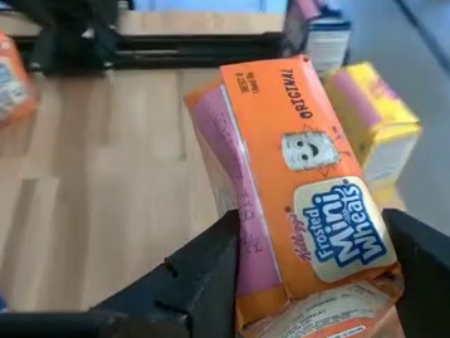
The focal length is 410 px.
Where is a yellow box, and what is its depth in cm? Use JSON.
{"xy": [380, 123], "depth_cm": 26.7}
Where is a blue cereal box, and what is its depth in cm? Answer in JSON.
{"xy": [316, 21], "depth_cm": 34.4}
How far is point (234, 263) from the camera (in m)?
0.086
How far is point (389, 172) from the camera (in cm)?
30.5
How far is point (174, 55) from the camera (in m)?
0.703
